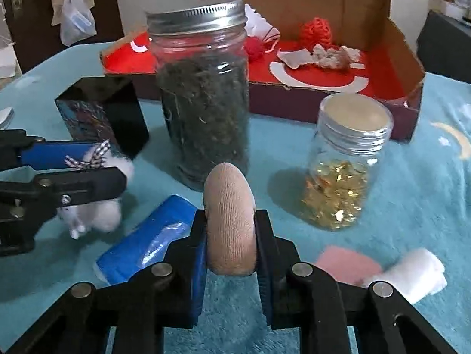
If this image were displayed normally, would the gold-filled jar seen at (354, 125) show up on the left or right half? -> Right
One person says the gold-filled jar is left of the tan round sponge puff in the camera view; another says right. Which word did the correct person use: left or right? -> Right
